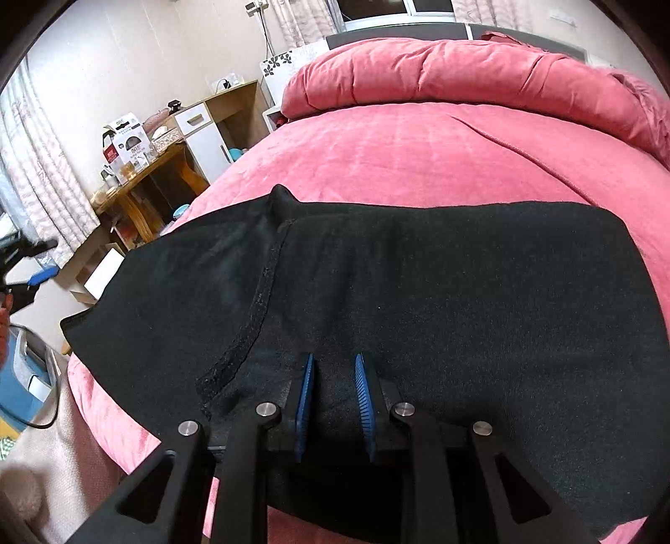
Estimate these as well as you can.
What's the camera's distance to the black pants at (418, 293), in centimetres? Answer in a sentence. The camera is separated from the black pants at (418, 293) by 12.3 cm.
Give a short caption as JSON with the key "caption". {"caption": "A robot gripper over black clothing on a pink bed"}
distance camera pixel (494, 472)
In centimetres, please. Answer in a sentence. The camera is separated from pixel (494, 472) by 4.5 cm.
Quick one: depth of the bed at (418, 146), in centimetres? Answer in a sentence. The bed at (418, 146) is at a depth of 29.0 cm.
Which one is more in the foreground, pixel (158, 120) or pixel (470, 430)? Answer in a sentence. Out of pixel (158, 120) and pixel (470, 430), closest to the camera is pixel (470, 430).
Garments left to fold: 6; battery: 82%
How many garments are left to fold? 6 garments
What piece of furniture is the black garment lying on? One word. Bed
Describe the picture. A black gripper with blue-lined fingers reaches toward a black garment spread on a pink-covered bed, with a cluttered desk and patterned curtains in the background.
